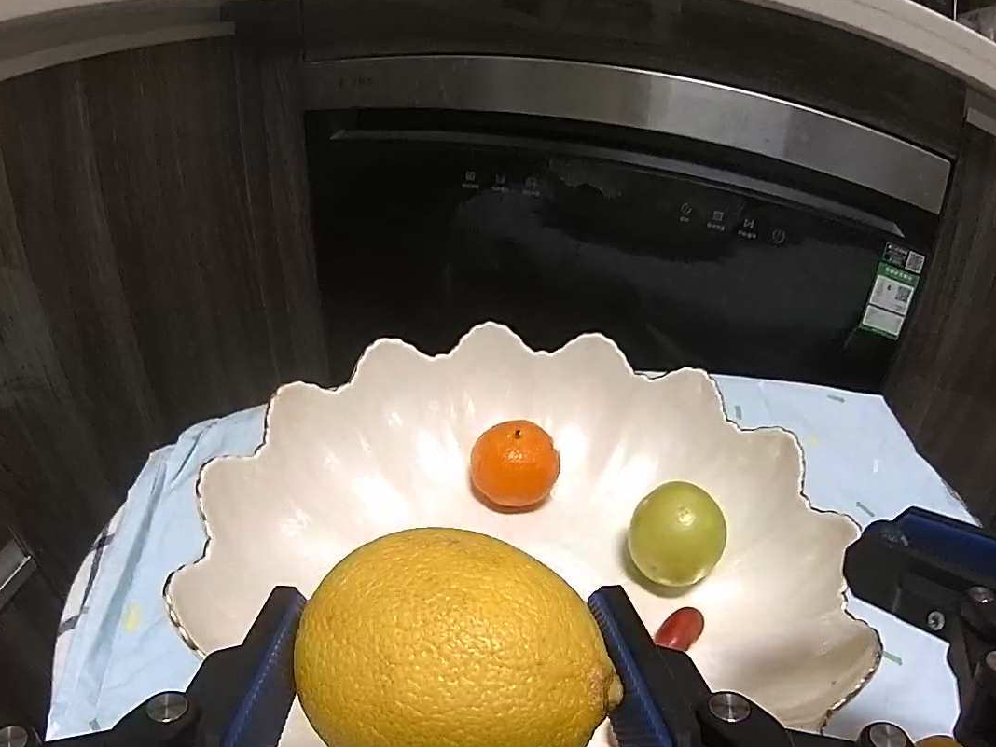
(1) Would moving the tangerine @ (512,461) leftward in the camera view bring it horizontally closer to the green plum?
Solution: No
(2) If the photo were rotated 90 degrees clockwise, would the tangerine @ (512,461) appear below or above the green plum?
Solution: Above
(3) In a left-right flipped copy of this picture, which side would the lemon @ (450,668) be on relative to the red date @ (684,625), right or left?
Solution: Right
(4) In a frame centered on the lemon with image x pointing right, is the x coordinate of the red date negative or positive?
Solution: Positive
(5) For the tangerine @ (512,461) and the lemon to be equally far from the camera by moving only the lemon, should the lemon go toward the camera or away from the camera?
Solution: Away from the camera
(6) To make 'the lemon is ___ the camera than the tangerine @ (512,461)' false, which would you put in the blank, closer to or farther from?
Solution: Farther from
